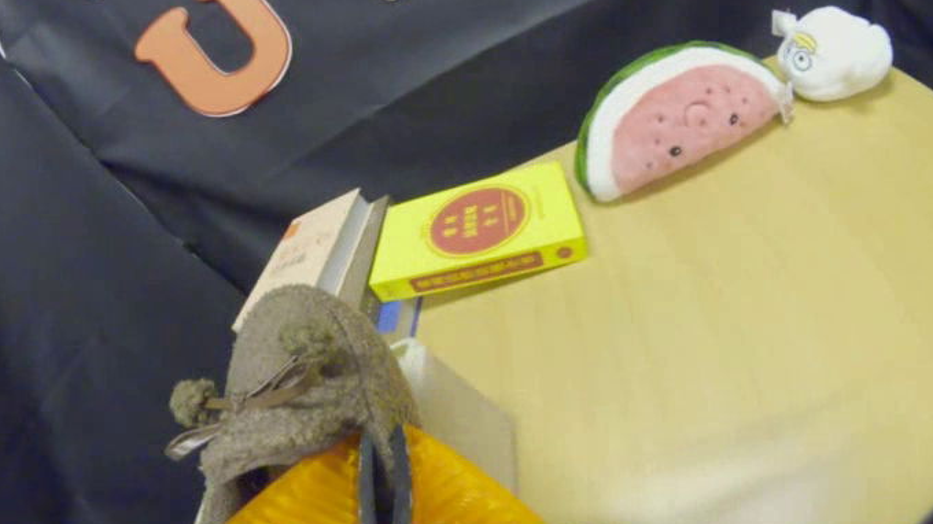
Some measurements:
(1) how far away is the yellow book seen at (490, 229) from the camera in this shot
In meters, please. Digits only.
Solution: 0.519
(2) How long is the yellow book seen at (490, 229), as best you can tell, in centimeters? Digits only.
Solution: 25.7
